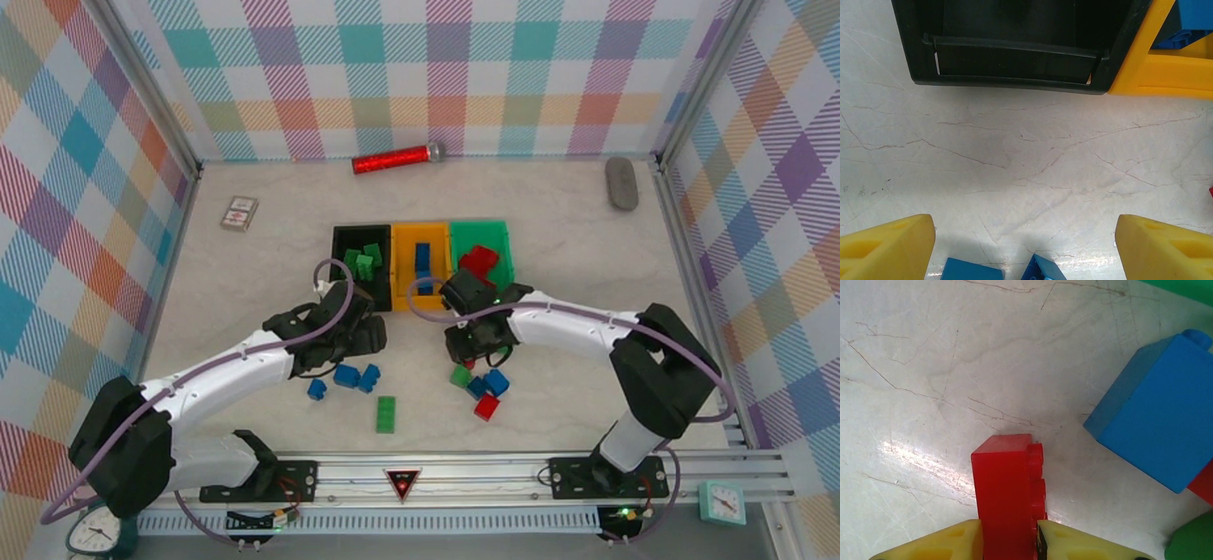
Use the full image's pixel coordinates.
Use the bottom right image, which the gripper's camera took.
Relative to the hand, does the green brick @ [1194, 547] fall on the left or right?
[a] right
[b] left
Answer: [a] right
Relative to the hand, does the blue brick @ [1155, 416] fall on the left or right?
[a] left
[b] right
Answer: [b] right
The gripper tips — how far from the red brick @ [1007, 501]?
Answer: 1.5 cm
